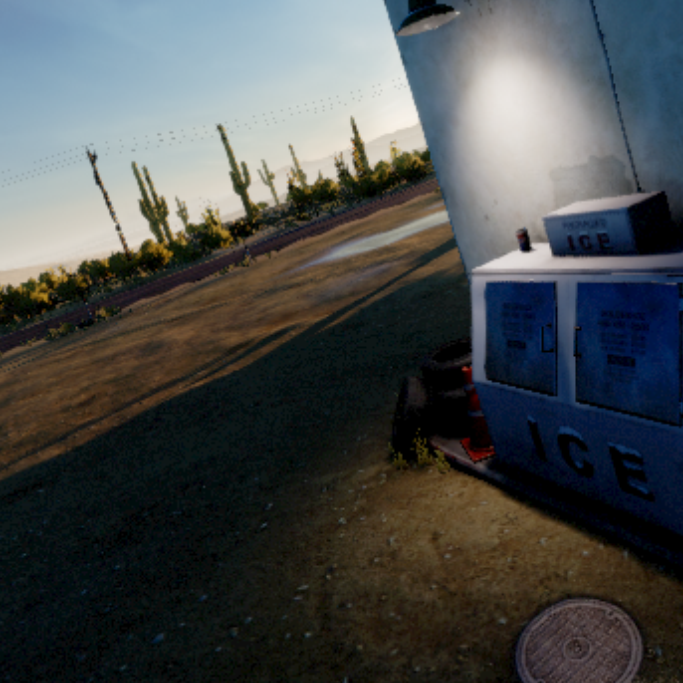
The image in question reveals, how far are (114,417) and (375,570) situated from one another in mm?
8180

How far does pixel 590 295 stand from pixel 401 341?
20.1 feet

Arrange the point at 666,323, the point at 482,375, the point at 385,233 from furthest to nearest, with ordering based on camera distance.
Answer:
the point at 385,233 > the point at 482,375 > the point at 666,323

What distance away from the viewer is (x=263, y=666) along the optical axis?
4281 mm

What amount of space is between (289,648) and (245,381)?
6669 millimetres

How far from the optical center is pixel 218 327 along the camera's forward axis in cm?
1634

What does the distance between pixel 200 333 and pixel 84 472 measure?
726cm

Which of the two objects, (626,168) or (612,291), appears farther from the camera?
(626,168)

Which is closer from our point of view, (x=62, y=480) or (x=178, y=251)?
(x=62, y=480)

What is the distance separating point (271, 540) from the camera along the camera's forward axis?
5656 millimetres

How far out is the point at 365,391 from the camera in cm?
817

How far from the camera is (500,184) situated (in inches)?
197

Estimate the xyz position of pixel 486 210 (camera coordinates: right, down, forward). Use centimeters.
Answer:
(126, -115, 531)

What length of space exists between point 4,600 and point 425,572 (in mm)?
4360

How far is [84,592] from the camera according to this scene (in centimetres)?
619

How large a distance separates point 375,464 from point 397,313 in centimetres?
576

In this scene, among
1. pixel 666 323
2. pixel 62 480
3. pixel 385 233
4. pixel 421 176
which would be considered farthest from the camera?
pixel 421 176

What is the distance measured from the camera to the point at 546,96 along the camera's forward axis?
420 cm

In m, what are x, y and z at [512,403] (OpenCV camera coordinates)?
(1.22, 0.41, 4.49)

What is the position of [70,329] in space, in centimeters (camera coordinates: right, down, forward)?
(-984, -60, 2434)

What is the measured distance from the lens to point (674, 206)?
3698mm

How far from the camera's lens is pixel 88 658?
5216mm

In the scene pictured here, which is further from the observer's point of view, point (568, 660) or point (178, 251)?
point (178, 251)
